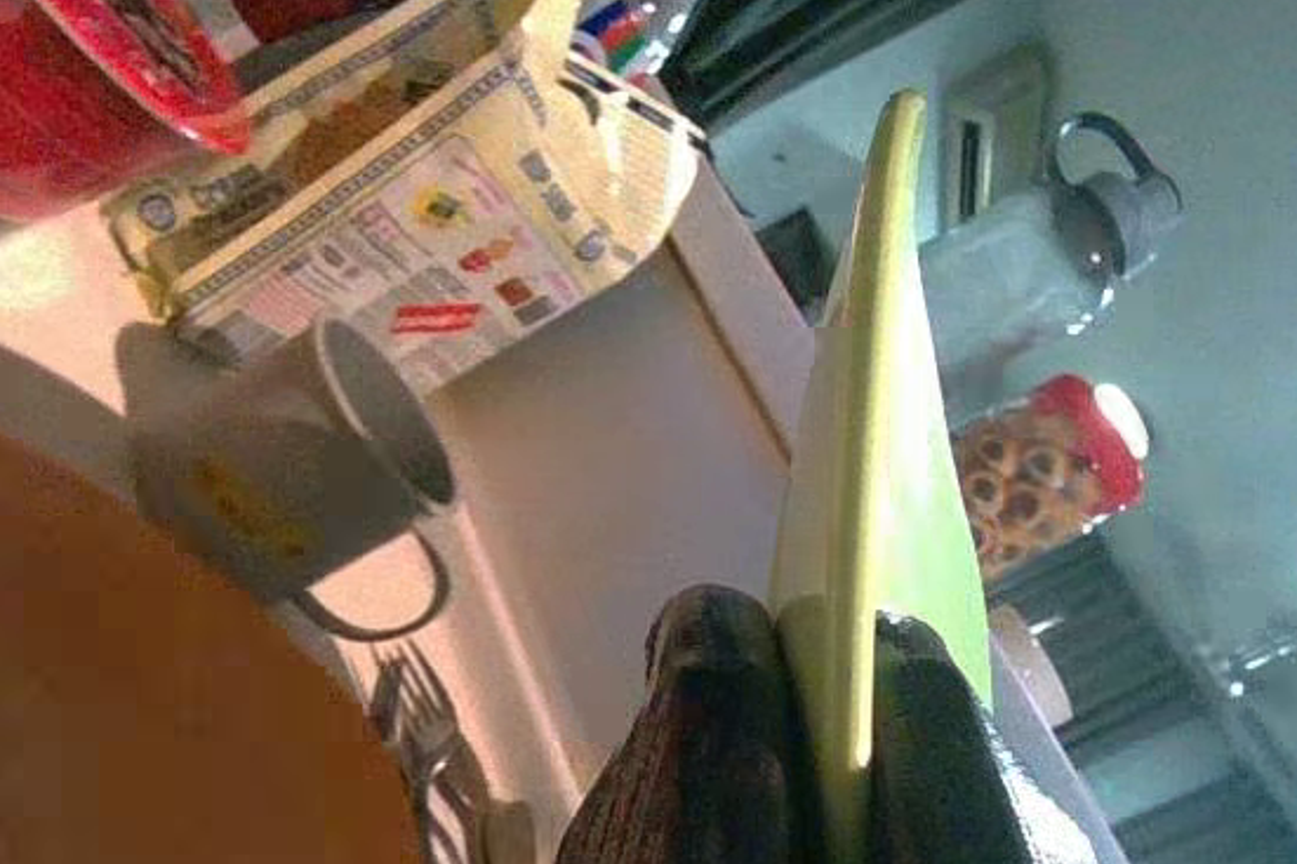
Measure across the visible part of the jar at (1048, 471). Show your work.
Real span ≈ 9.5 cm
Opposite edges: (1011, 404), (1082, 534)
Span in the image = sqrt((1082 - 1011)^2 + (534 - 404)^2) = 148 px
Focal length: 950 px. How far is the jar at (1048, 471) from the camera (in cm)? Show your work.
Depth = focal length * real span / span in the image = 950 * 9.5 / 148 = 61.0 cm
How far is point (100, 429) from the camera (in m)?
0.315
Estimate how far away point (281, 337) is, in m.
0.404
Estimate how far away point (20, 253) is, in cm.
32.1
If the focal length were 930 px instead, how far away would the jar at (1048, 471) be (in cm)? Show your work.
Depth = focal length * real span / span in the image = 930 * 9.5 / 148 = 59.7 cm
